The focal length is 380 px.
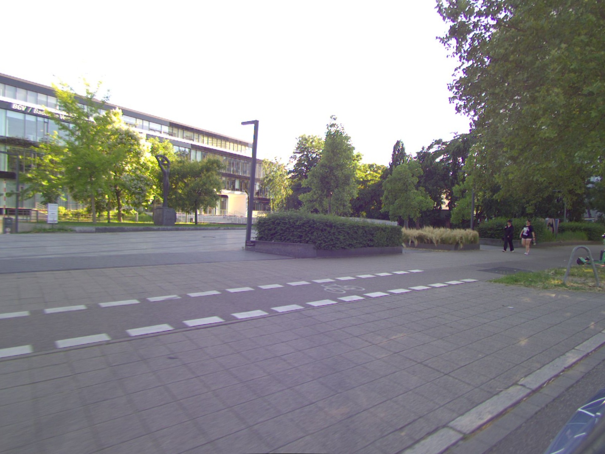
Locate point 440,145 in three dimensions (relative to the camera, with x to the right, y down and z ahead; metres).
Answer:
(21.13, -12.07, 58.26)

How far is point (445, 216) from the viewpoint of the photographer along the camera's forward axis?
164ft

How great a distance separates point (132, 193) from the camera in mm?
32579

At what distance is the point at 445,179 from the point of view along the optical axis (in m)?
49.1

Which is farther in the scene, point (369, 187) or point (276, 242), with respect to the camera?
point (369, 187)

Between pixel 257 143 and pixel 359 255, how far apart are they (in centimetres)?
538

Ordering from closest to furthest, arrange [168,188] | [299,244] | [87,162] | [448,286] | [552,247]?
[448,286] → [299,244] → [87,162] → [552,247] → [168,188]

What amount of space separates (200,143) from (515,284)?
2411 inches

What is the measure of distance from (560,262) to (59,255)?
1640cm

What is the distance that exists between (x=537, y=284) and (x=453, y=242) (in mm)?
9543

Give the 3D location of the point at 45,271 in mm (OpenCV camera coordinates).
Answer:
(-5293, 880, 7545)

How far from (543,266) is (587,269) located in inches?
47.8

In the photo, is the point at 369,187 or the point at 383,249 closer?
the point at 383,249

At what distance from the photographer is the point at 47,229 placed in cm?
1820

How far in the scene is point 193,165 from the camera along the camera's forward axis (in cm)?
2875

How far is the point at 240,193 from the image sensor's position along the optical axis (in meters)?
59.5

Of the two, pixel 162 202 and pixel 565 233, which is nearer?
pixel 162 202

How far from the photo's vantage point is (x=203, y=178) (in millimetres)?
27896

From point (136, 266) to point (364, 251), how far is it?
8133mm

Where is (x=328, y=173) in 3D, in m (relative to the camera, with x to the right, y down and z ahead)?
(1.44, -2.92, 21.39)

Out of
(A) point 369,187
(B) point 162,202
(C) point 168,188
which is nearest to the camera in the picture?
(B) point 162,202

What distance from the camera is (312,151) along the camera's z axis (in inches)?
2320

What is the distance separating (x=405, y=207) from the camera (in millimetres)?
29211
